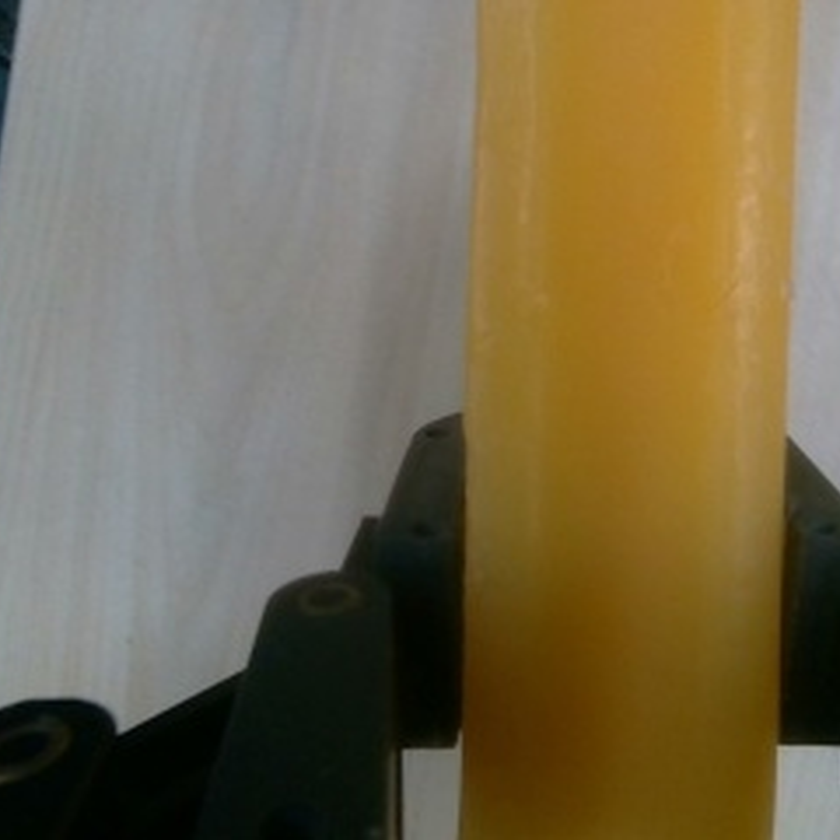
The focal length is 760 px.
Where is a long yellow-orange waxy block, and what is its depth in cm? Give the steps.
Location: (635, 89)
Edge pixels: (466, 414), (781, 424)
Apparent span = sqrt((781 - 466)**2 + (424 - 414)**2) = 315 px
Physical span ~ 2.9 cm
Distance from the camera = focal length * physical span / apparent span = 760 * 2.9 / 315 = 7.0 cm
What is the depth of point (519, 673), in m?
0.069
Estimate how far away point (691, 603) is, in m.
0.067
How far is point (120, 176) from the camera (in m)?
0.180
